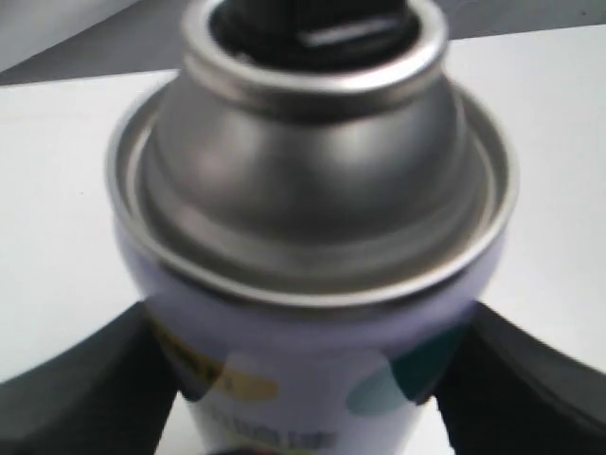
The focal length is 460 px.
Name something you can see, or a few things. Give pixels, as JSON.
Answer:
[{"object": "silver shoulder", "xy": [312, 190]}]

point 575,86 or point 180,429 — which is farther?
point 575,86

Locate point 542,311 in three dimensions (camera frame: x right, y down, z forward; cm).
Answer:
(10.6, 4.6, 20.7)

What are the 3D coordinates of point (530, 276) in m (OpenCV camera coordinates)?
(0.107, 0.032, 0.218)

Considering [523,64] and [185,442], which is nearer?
[185,442]

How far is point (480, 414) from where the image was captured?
0.091 m

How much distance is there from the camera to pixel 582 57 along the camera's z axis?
319 mm

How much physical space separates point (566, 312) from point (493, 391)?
0.147m

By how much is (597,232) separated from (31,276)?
0.277m

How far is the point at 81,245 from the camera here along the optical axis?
242 mm

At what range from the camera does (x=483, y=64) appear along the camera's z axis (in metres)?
0.317

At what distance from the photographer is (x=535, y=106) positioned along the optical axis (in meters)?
0.289

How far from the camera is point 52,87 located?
0.325 metres

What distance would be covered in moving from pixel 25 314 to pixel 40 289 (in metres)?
0.013

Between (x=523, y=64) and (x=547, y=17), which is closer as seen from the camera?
(x=523, y=64)

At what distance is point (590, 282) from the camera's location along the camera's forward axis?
0.215 m

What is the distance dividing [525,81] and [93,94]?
287 mm

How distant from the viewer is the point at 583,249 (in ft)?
0.739
